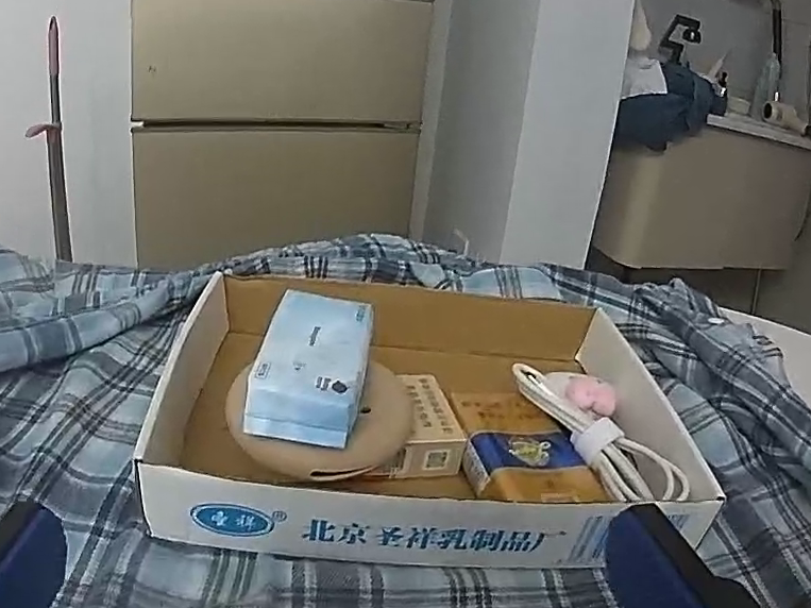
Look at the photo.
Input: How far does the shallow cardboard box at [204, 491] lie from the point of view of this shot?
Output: 22.9 centimetres.
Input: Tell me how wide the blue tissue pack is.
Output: 4.4 centimetres.
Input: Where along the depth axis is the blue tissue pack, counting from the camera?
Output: 25.7 centimetres.
